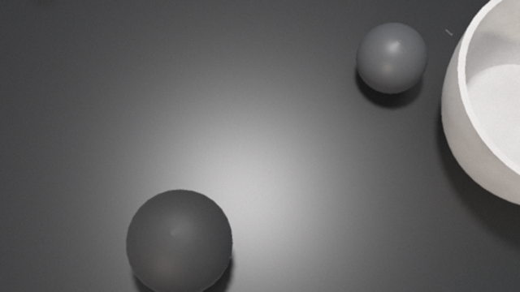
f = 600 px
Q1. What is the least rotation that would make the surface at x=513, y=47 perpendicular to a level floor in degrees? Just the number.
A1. 21

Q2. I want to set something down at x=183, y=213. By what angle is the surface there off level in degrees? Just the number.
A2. 23

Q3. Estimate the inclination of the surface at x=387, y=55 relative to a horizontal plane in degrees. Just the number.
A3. 30

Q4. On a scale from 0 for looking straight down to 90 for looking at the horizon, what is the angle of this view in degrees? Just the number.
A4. 18

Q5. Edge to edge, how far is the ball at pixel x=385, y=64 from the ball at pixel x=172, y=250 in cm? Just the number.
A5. 11.8

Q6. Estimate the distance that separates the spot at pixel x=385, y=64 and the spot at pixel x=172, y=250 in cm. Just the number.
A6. 16.1

